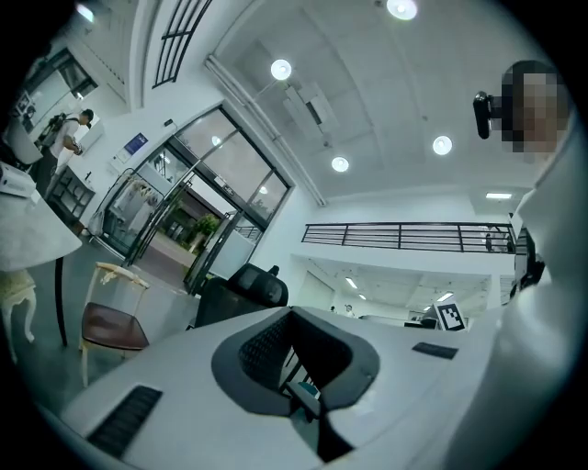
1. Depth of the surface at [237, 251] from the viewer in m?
3.58
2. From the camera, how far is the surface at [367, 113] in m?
2.93
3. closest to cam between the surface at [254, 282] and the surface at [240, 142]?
surface at [254, 282]
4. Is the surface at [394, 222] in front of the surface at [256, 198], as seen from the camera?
Yes
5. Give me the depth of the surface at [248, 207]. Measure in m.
3.74
